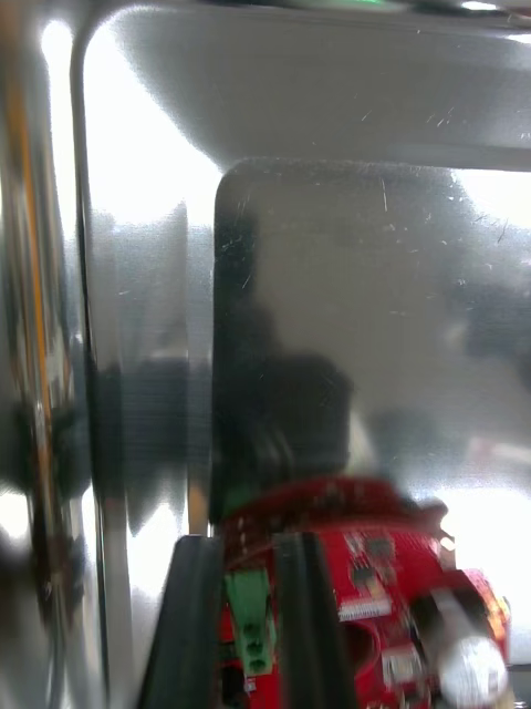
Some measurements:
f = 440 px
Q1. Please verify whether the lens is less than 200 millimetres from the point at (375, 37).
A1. Yes

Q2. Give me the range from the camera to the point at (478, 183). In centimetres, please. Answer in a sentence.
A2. The estimated depth of the point at (478, 183) from the camera is 9.9 centimetres.

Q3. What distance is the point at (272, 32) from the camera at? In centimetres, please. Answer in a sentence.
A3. The point at (272, 32) is at a depth of 8.8 centimetres.

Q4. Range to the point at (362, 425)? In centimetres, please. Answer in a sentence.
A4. Looking through the camera, the point at (362, 425) is about 11.1 centimetres away.

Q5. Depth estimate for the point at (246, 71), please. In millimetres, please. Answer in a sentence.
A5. The point at (246, 71) lies at roughly 90 millimetres from the camera.

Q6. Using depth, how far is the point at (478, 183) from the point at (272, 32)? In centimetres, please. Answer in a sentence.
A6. Taking depth into account, the point at (478, 183) and the point at (272, 32) are 5.6 centimetres apart.

